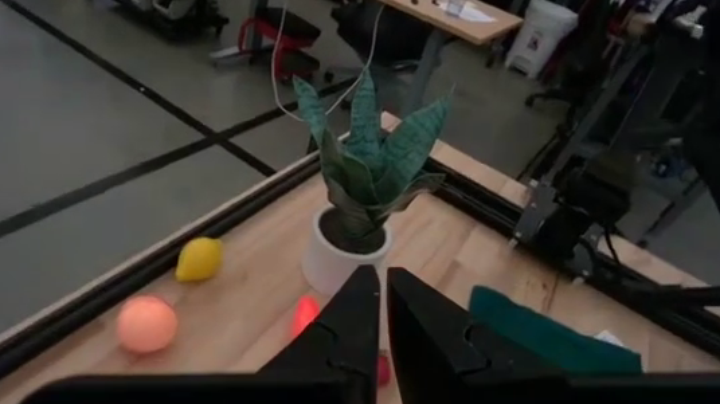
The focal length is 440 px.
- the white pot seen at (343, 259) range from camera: 47.4 cm
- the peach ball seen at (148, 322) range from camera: 38.3 cm
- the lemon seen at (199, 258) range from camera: 46.4 cm
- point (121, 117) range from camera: 208.9 cm
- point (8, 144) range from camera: 173.1 cm
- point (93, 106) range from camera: 209.3 cm
